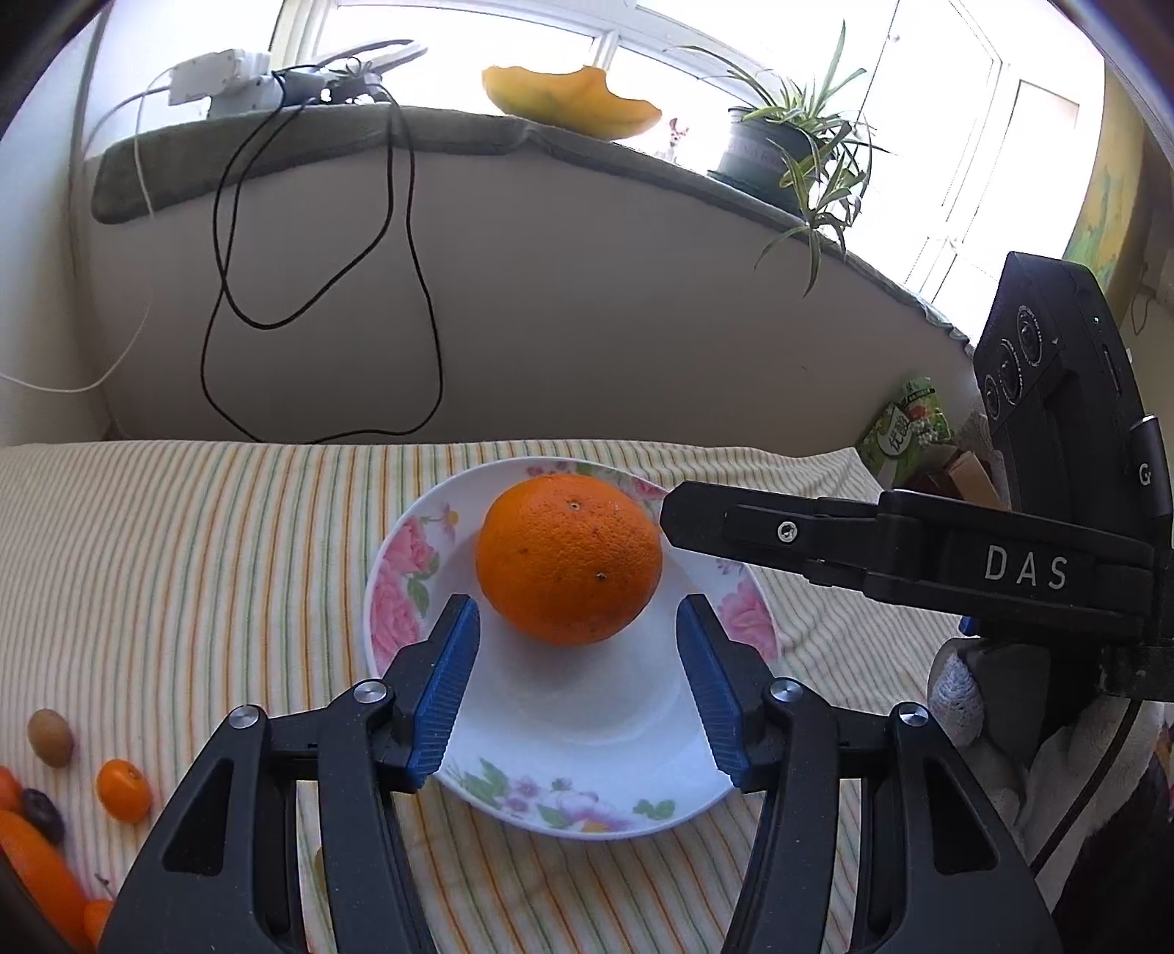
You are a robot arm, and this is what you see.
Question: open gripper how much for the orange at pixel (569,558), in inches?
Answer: 2.8 in wide.

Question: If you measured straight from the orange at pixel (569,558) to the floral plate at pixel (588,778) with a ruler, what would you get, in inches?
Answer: Just about 3.2 in.

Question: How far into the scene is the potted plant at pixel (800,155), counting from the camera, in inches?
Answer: That's 12.2 in.

